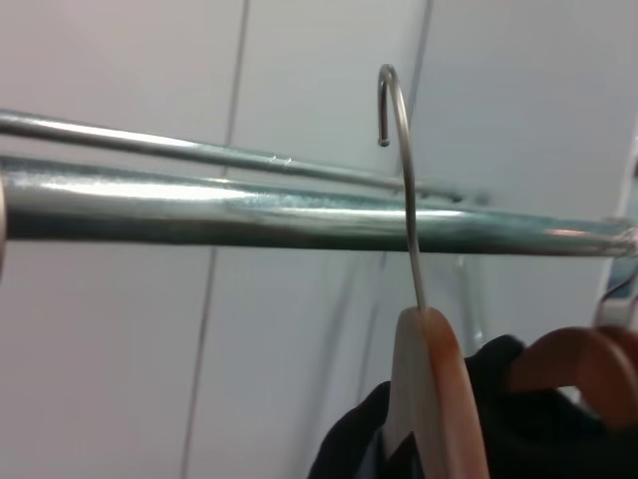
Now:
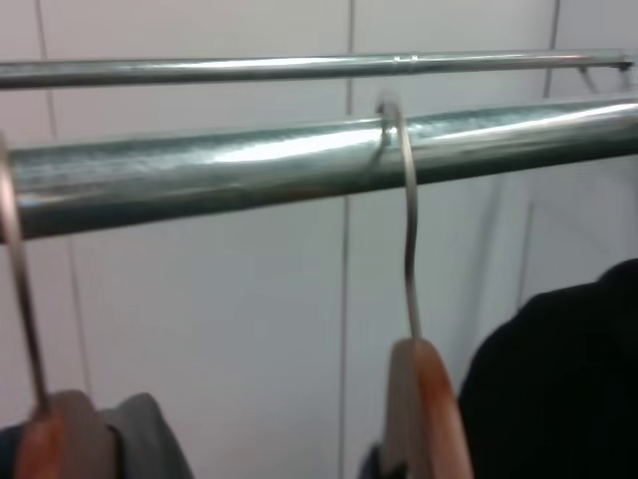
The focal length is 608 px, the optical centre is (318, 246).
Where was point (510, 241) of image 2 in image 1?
[352, 341]
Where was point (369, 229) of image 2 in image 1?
[224, 314]
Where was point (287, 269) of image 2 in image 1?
[135, 347]
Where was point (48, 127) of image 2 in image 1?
out of view
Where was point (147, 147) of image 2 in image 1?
[104, 174]
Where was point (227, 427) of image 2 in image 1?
out of view
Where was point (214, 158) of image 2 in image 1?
[160, 194]
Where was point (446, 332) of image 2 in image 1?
[285, 426]
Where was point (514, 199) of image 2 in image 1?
[359, 302]
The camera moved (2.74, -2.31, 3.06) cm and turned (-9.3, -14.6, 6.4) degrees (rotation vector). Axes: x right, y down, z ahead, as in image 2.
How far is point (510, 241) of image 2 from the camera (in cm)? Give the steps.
Match in image 1: (352, 341)
Lens distortion: small
With the camera's turn undone = (352, 341) rotated by (9.3, 14.6, -6.4) degrees = (517, 230)
Disparity in y = 230 − 241 = -11 px
Pixels from centre = 230 − 246 = -16 px
Depth = (focal length × move down − pixels from centre × move ahead) ÷ disparity = (608 × (-2.31) − (-16) × 3.06) ÷ (-11) = (-1404.48 − (-48.96)) ÷ (-11) = -1355.52 ÷ (-11) = 123.2 cm
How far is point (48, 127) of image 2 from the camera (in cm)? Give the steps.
Match in image 1: out of view, so can't triangulate
Depth by eye ≈ 73.1 cm
